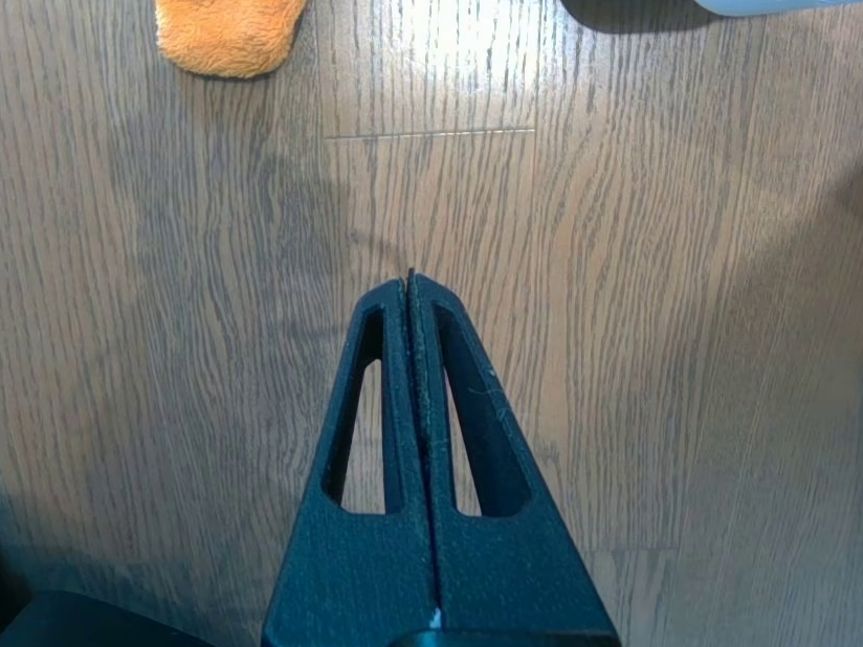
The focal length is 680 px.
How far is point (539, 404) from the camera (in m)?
0.473
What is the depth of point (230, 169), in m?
0.415
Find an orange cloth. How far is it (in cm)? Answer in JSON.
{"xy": [228, 5], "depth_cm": 35.7}
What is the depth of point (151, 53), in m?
0.392
